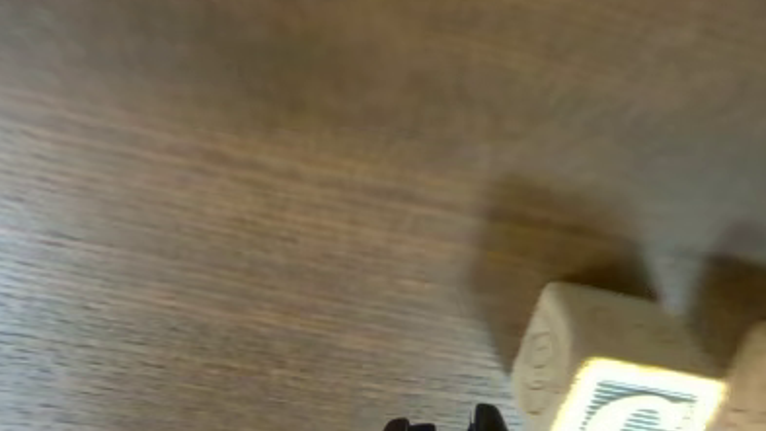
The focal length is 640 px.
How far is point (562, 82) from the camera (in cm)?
12.7
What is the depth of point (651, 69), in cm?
12.7
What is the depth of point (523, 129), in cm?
13.0
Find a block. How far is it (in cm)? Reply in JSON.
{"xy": [616, 385], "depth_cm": 11.9}
